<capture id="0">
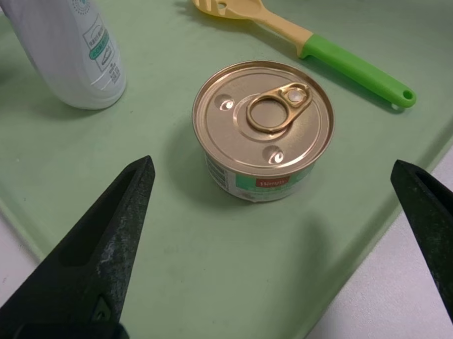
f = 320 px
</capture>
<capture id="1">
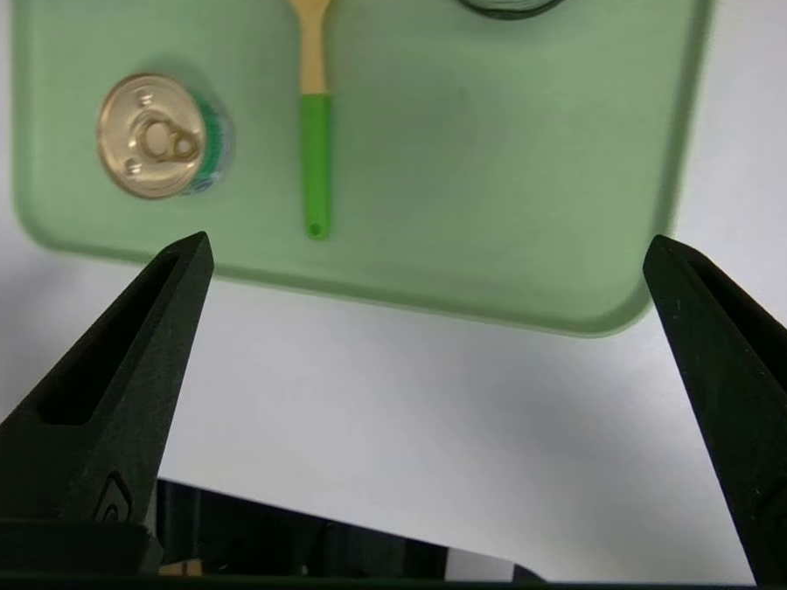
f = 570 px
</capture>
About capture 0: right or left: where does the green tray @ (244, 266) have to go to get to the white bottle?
Left
